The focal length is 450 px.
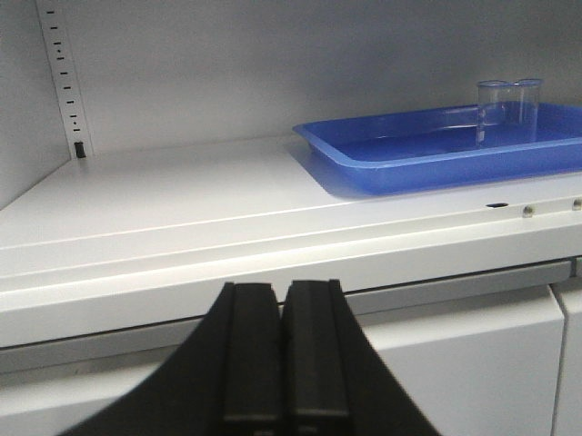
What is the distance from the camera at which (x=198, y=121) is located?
0.69 m

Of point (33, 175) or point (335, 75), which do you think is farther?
point (335, 75)

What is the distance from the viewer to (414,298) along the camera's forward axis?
304 millimetres

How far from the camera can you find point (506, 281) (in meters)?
0.31

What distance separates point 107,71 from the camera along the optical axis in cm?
65.0

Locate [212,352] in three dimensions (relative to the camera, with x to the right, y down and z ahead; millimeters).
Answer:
(-13, 28, 83)

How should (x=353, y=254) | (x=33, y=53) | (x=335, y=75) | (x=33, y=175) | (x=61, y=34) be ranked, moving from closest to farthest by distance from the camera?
(x=353, y=254) < (x=33, y=175) < (x=33, y=53) < (x=61, y=34) < (x=335, y=75)

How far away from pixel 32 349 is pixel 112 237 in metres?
0.09

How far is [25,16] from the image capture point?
562mm

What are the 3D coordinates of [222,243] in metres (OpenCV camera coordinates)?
(-0.041, 0.032, 0.312)

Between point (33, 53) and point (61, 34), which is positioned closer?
point (33, 53)

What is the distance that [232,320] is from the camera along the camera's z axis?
0.318 feet

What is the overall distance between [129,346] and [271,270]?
0.10 meters

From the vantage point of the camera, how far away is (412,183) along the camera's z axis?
37.4 centimetres

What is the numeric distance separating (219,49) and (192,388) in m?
0.65

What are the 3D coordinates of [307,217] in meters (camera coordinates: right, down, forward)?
(0.021, 0.015, 0.346)

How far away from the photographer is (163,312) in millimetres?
277

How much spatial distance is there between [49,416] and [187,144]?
1.535 ft

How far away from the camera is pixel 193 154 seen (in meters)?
0.62

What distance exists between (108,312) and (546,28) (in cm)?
79.8

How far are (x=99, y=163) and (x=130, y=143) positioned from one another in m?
0.08

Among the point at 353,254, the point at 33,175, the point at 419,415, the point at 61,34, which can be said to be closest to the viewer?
the point at 419,415

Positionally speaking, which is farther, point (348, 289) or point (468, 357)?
point (468, 357)
